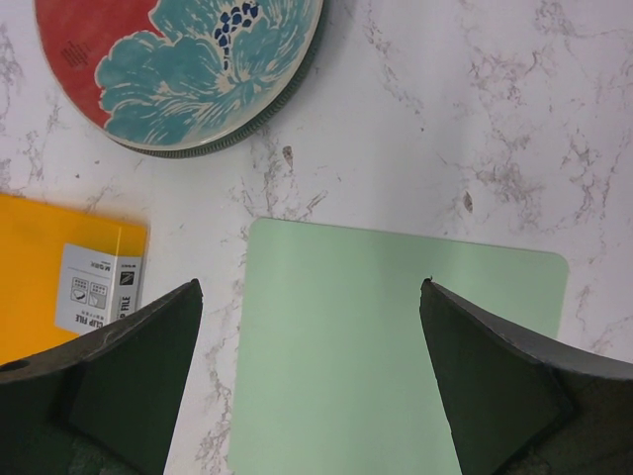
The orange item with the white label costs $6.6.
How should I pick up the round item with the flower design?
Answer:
Grip it gently by its outer edge and keep it level so the decorated face doesn't get scratched.
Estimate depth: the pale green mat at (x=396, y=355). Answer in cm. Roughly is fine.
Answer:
27 cm
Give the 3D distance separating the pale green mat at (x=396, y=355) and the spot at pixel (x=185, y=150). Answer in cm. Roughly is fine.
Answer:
21 cm
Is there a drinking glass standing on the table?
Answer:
No, there is no drinking glass in view.
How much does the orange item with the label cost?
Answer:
It costs $6.6.
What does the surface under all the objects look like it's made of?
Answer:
White marble or marble-patterned material
